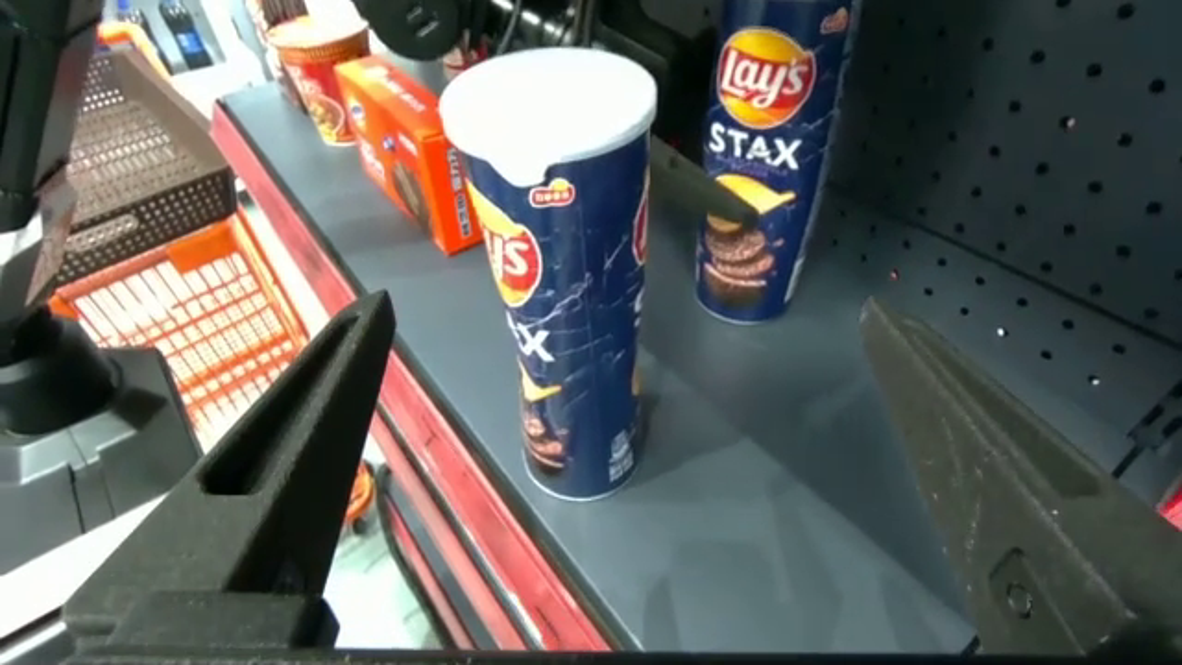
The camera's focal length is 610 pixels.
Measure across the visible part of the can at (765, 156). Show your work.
True size ~ 6.6 cm
Edge pixels: (703, 147), (824, 166)
Apparent size = sqrt((824 - 703)**2 + (166 - 147)**2) = 122 px
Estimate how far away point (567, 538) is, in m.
0.309
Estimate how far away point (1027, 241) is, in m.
0.343
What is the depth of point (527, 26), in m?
0.326
